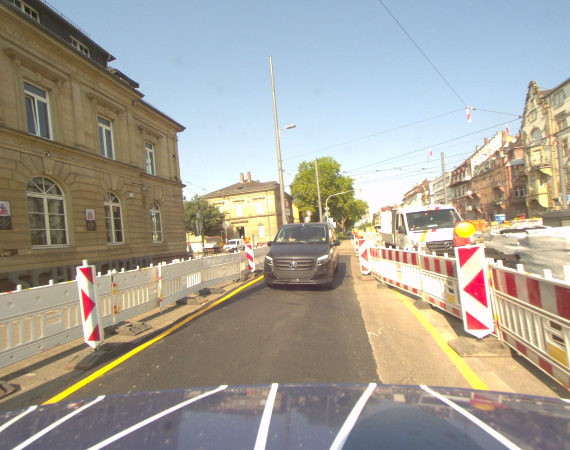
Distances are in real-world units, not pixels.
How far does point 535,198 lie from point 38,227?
59.1m

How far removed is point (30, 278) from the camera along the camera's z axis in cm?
984

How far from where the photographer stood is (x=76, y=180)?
12.3 meters

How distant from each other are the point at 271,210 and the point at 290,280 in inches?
1618

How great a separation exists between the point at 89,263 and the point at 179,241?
7.92 metres

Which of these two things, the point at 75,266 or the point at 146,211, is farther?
the point at 146,211

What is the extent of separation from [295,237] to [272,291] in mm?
2629

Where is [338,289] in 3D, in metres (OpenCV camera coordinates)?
(1.50, 1.87, 8.27)

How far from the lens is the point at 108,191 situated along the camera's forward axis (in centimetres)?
1403

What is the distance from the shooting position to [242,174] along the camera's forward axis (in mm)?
54528

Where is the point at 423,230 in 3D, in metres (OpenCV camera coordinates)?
(4.78, 0.23, 10.23)

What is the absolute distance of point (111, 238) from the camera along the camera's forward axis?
14220mm

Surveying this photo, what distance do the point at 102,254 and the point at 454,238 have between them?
1445cm

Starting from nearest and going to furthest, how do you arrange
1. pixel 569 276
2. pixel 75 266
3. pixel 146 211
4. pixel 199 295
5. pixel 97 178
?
pixel 569 276, pixel 199 295, pixel 75 266, pixel 97 178, pixel 146 211

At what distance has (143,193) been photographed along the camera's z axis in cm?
1721

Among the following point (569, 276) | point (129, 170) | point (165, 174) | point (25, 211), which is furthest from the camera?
point (165, 174)

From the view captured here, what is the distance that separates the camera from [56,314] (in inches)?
159

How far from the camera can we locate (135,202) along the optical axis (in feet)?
51.9

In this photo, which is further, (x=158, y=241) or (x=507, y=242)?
(x=158, y=241)

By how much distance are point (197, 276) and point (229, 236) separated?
42276 mm

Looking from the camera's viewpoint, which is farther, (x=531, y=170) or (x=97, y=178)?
(x=531, y=170)

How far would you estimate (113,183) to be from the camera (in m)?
14.3

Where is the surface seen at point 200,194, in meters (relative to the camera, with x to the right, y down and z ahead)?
(-13.40, -4.70, 45.06)
